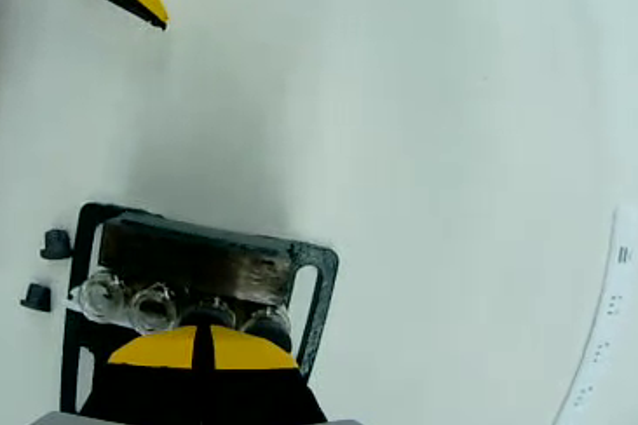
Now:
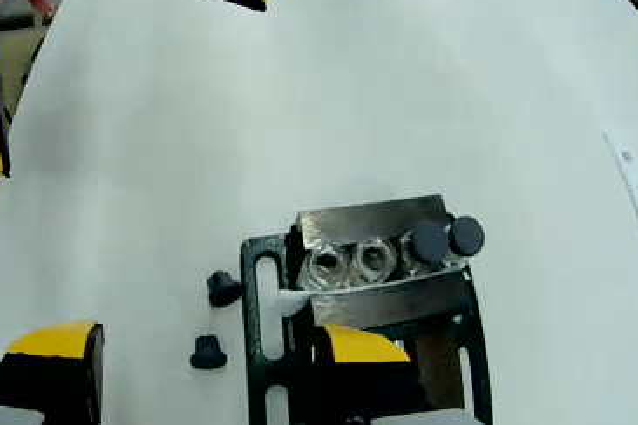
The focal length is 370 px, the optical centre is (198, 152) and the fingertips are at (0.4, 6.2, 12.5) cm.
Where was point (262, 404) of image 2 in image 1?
[70, 359]
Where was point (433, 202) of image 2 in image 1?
[269, 270]
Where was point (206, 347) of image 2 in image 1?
[35, 295]
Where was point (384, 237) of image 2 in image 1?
[178, 291]
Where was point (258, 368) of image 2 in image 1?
[73, 327]
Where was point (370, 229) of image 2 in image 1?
[175, 269]
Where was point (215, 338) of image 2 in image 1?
[46, 289]
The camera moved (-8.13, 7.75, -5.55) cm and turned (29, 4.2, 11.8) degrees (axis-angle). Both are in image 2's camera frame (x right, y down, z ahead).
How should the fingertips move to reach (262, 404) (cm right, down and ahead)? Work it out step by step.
In image 1: (70, 359)
Lens distortion: large, but it has little effect on this depth
Corrected for the turn = (70, 359) rotated by (-29, -4.2, -11.8) degrees = (43, 824)
Parallax in y = 824 − 404 = 420 px
Pixels from centre = 824 − 152 = 672 px
Depth = (focal length × move down − pixels from centre × move ahead) ÷ parallax = (370 × 7.75 − 672 × (-5.55)) ÷ 420 = (2867.5 − (-3729.6)) ÷ 420 = 6597.1 ÷ 420 = 15.7 cm
Right of the camera ≈ 3.3 cm
Down from the camera ≈ 13.1 cm
From the fingertips = (right, down, depth) − fingertips = (3.3, 13.1, 15.7) − (0.4, 6.2, 12.5) = (2.9, 6.9, 3.2) cm
Between the fingers? no
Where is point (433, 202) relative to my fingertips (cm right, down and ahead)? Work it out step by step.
In image 1: (269, 270)
Lens distortion: large, but it has little effect on this depth
Corrected for the turn = (269, 270) rotated by (-29, -4.2, -11.8) degrees = (316, 513)
Parallax in y = 513 − 202 = 311 px
Pixels from centre = 513 − 152 = 361 px
Depth = (focal length × move down − pixels from centre × move ahead) ÷ parallax = (370 × 7.75 − 361 × (-5.55)) ÷ 311 = (2867.5 − (-2003.55)) ÷ 311 = 4871.05 ÷ 311 = 15.7 cm
Right of the camera ≈ 11.7 cm
Down from the camera ≈ 2.5 cm
From the fingertips = (right, down, depth) − fingertips = (11.7, 2.5, 15.7) − (0.4, 6.2, 12.5) = (11.3, -3.7, 3.2) cm
Between the fingers? no
